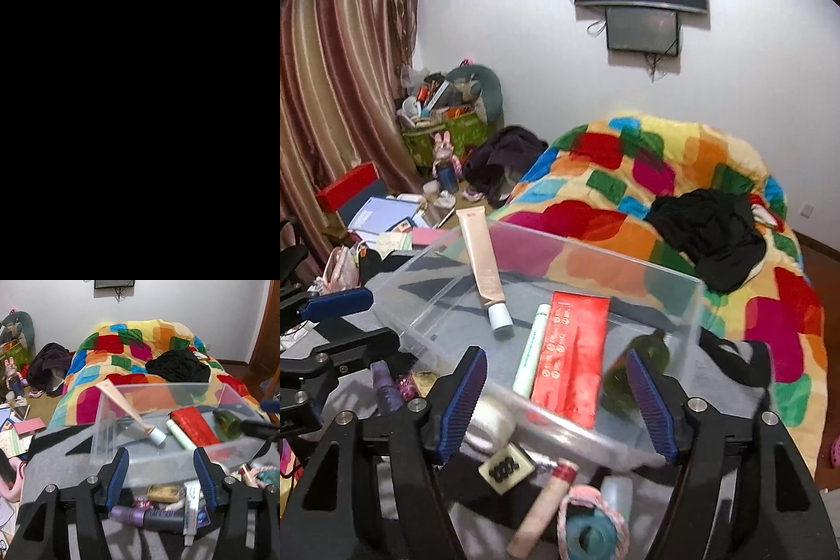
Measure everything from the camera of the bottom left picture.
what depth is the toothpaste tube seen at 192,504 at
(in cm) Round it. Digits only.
15

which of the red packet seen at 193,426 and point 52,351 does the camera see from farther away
point 52,351

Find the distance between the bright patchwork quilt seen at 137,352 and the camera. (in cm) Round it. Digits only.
74

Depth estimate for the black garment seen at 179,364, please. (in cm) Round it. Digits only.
66

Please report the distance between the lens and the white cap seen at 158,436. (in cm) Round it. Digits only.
24

